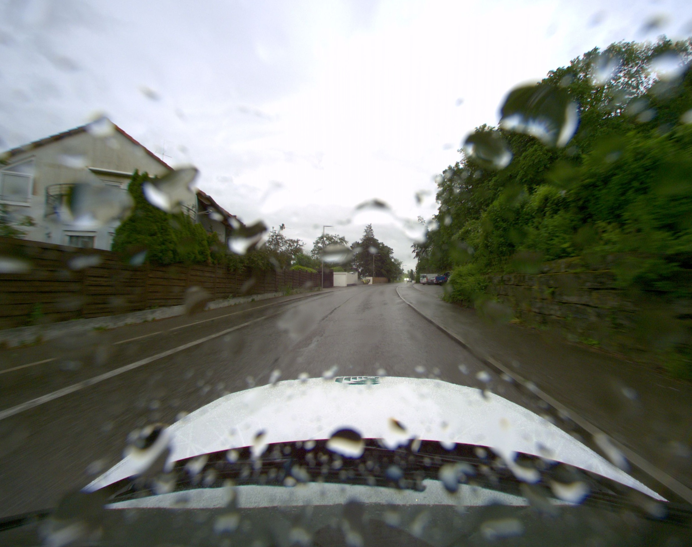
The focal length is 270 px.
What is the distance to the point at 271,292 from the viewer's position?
1926 cm

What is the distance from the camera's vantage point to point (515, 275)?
27.8 ft

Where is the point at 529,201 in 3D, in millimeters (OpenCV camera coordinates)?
(6372, -2443, 9172)

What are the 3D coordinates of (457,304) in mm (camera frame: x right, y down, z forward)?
(5476, 1521, 13120)

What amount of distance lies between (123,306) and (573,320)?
1178cm

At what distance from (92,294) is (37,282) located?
1166 mm

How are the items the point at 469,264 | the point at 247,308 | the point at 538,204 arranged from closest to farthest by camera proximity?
the point at 538,204
the point at 469,264
the point at 247,308

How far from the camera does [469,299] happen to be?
449 inches

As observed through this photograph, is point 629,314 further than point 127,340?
No

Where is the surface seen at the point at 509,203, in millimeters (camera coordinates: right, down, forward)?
(5955, -2502, 9656)

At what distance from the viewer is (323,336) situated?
23.6 ft

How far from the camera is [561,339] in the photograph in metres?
5.76

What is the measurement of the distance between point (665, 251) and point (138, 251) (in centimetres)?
1222

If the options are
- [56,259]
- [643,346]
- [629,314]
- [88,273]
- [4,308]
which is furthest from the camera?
[88,273]

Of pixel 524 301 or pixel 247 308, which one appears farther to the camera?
pixel 247 308

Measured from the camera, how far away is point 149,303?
9040 mm

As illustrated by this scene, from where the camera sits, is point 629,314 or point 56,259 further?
point 56,259

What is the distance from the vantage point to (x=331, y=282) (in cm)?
4284

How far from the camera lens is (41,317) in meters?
6.02

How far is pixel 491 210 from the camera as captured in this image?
33.6 ft

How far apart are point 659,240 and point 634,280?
56.3 inches

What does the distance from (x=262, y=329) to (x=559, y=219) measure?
8.98 m

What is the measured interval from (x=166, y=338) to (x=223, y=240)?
10017 millimetres
